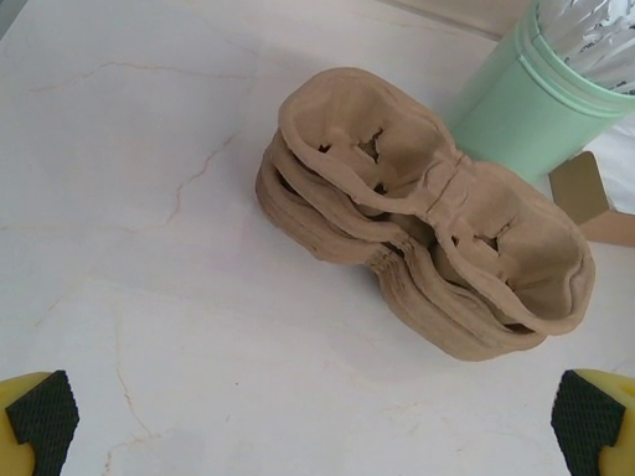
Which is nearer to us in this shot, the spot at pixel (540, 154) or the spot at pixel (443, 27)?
Should be the spot at pixel (540, 154).
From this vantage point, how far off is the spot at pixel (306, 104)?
Approximately 30.3cm.
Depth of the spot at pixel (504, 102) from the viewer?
Approximately 35.1cm.
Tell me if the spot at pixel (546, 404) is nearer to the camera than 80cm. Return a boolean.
True
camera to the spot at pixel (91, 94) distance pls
Close to 38.5cm.
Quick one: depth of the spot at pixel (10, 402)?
The camera is 7.8cm from the spot at pixel (10, 402).
